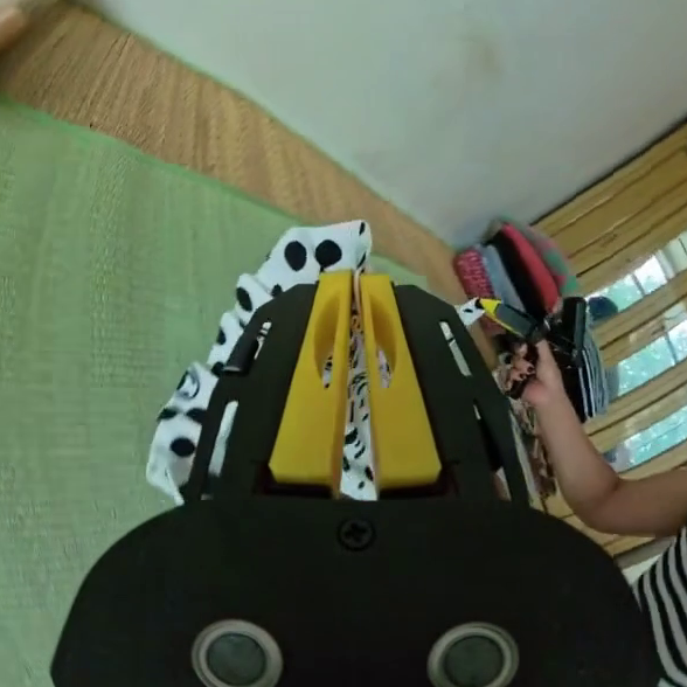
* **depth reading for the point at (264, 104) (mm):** 518
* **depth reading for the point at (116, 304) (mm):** 229
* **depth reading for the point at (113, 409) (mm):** 204
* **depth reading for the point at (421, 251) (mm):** 964
